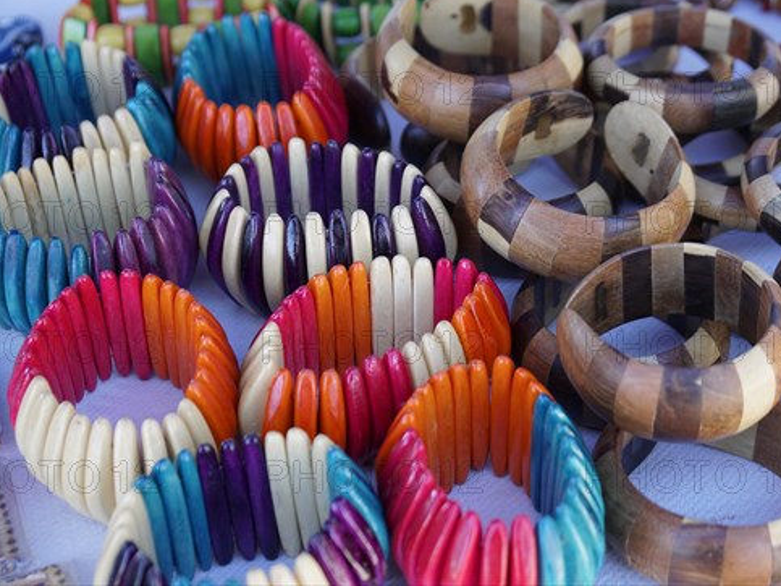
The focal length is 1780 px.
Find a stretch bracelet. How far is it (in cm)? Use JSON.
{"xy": [367, 347], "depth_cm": 51.7}
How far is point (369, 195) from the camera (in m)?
0.548
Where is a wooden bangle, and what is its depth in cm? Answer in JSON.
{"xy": [126, 348], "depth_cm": 51.6}
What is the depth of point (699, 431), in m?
0.452
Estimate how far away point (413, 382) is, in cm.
48.5
